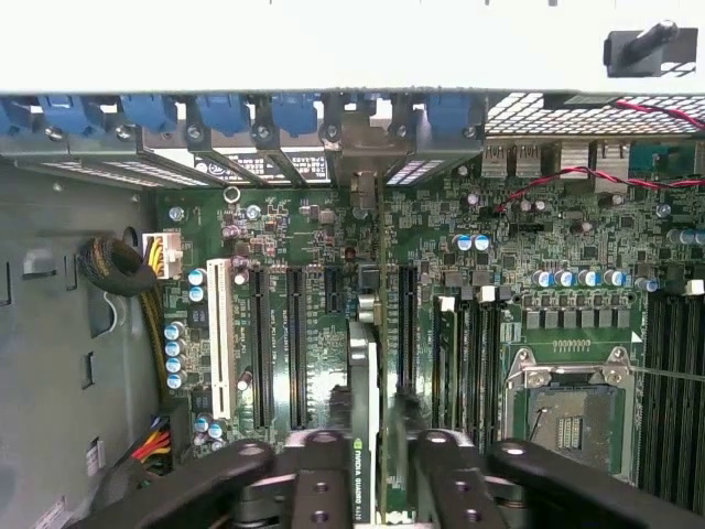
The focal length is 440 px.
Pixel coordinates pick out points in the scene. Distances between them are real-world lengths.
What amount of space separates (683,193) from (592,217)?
54mm

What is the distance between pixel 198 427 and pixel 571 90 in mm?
234

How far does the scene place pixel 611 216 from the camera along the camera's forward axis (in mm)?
240

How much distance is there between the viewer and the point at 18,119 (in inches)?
4.65

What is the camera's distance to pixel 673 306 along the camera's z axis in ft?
0.80

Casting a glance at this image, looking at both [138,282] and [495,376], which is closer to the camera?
[138,282]

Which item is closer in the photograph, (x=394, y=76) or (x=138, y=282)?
(x=394, y=76)

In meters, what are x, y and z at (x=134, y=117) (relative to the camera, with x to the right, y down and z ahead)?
(-0.058, -0.041, 0.116)

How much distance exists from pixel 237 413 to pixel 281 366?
3.7 cm

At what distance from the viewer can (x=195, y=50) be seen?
84 mm

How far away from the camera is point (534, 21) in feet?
0.28

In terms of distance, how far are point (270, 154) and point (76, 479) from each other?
152 millimetres

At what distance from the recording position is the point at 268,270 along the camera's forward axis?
23.7 centimetres

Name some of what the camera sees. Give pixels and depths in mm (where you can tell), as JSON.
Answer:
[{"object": "gpu", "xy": [368, 412]}, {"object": "motherboard", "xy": [296, 276], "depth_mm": 234}]

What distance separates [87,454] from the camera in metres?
0.18

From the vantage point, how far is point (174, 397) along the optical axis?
24.1cm

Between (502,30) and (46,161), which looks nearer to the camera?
(502,30)

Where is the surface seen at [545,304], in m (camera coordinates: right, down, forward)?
(0.109, 0.020, 0.243)
